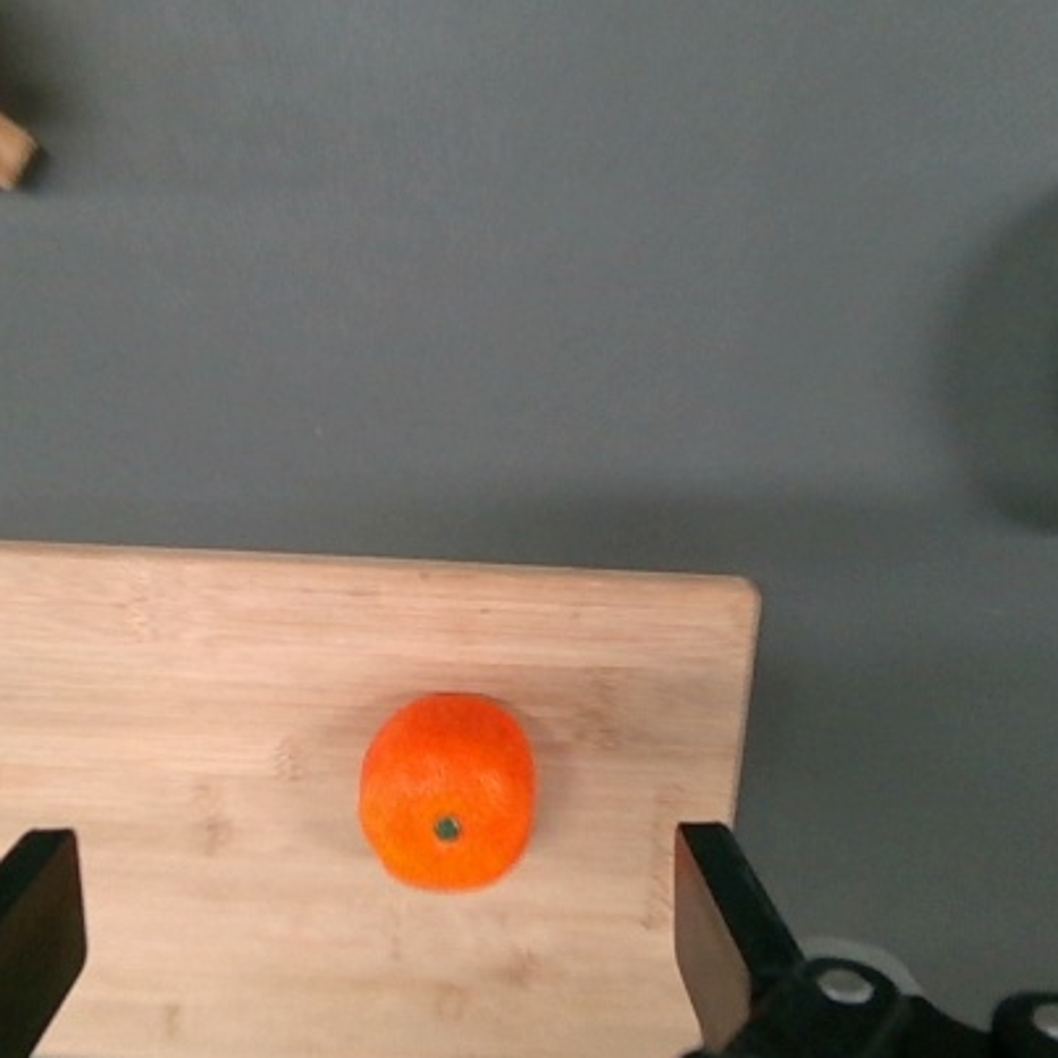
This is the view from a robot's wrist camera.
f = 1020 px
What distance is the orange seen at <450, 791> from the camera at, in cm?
approx. 35.7 centimetres
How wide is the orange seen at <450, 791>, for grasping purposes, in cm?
approx. 6.4 centimetres
